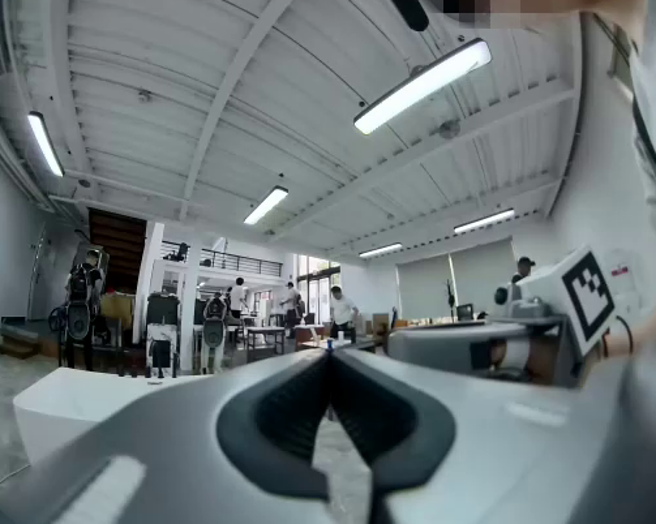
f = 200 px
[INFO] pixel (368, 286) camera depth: 20.1ft
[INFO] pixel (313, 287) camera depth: 20.0ft
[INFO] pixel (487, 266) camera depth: 13.9ft
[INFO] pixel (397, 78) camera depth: 3.9ft
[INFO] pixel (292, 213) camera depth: 11.5ft
